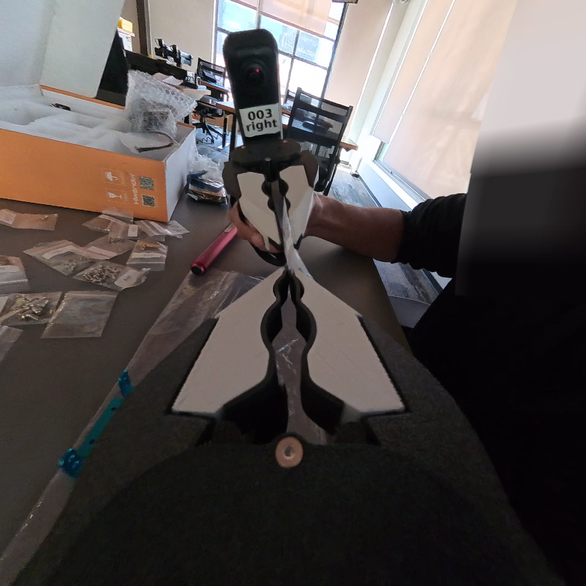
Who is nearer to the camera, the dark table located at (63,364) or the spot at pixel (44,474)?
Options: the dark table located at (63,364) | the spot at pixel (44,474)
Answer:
the spot at pixel (44,474)
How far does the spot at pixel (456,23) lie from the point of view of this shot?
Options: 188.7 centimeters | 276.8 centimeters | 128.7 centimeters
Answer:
276.8 centimeters
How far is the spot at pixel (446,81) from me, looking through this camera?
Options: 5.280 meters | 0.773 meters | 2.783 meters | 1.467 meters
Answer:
2.783 meters
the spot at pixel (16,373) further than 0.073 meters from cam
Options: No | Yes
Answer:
Yes
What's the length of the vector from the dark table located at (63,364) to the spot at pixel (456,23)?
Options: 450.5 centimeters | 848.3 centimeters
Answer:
450.5 centimeters
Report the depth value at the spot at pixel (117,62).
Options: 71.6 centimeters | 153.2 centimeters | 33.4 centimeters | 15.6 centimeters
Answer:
153.2 centimeters
